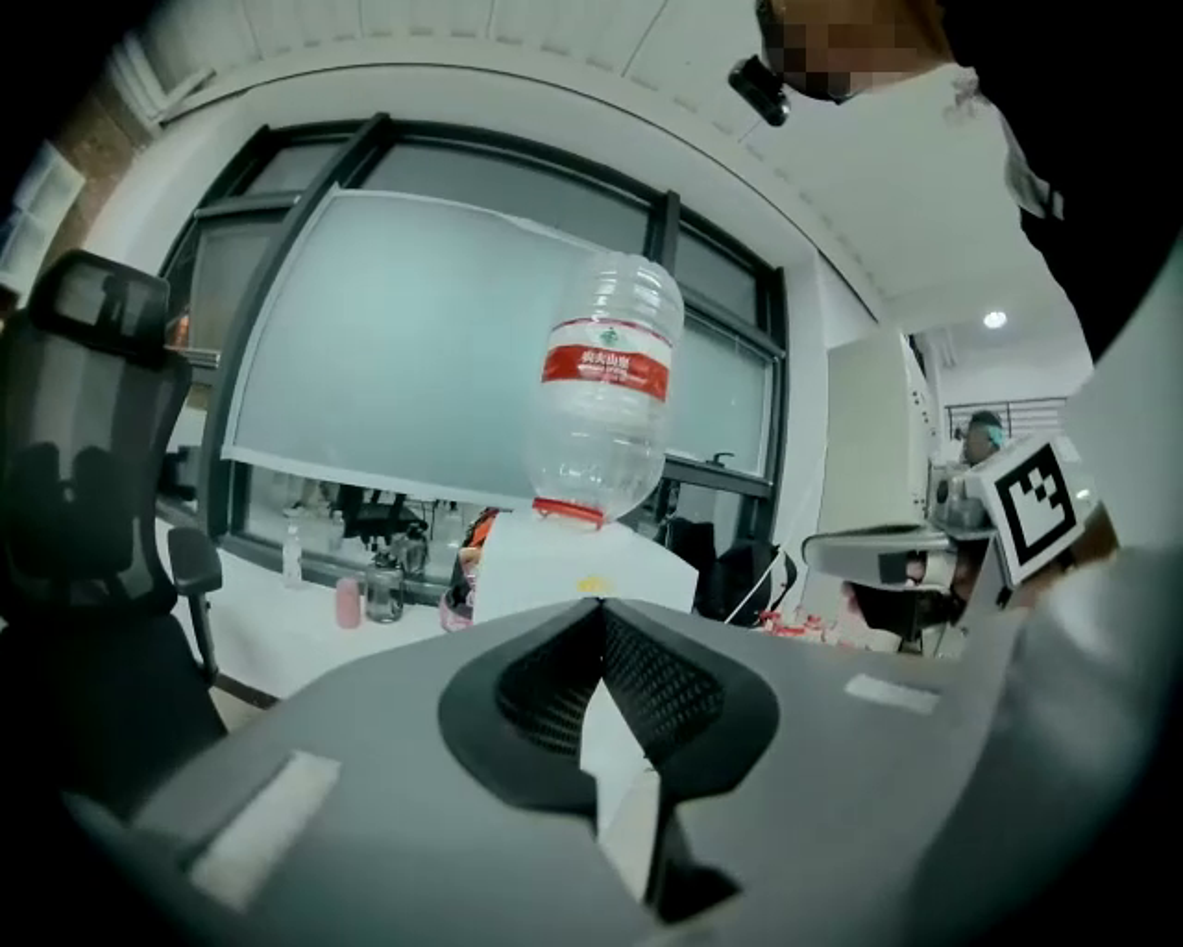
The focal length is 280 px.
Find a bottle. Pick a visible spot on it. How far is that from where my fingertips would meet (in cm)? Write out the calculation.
Where the fingertips would meet: at (614, 595), depth ≈ 11.0 cm
Bottle: at (601, 418), depth ≈ 37.9 cm
Forward = object depth - fingertip depth = 37.9 - 11.0 = 26.9 cm
Right of the fingertips ≈ 0.0 cm
Down from the fingertips ≈ -12.0 cm
Distance = √(forward² + right² + down²) = √(26.9² + 0.0² + (-12.0)²) = 29.5 cm
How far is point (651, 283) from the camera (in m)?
0.39
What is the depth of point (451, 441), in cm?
91.4
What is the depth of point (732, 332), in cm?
129.8
